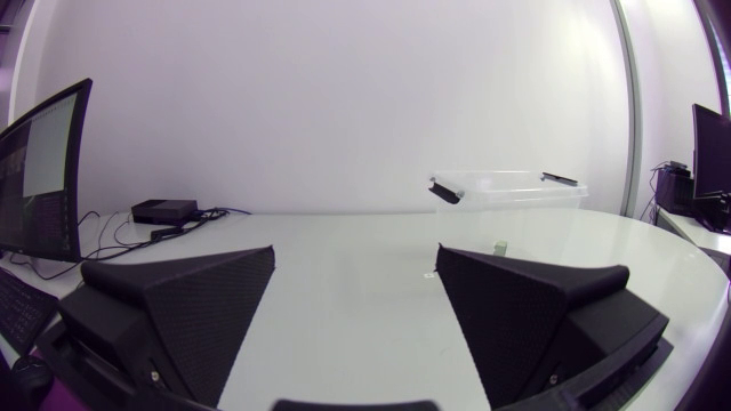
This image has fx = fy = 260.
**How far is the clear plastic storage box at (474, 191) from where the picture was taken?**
34.0 cm

